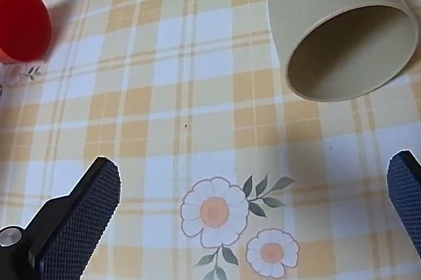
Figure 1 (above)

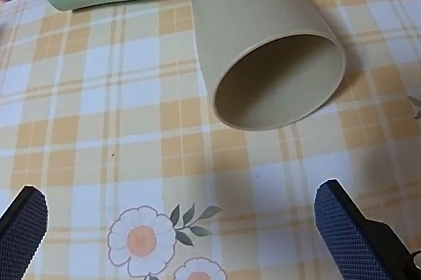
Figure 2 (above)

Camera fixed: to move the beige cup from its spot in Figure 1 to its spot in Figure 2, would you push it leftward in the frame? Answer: yes
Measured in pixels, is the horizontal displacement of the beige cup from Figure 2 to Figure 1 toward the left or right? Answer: right
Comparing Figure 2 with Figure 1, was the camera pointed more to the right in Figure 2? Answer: yes
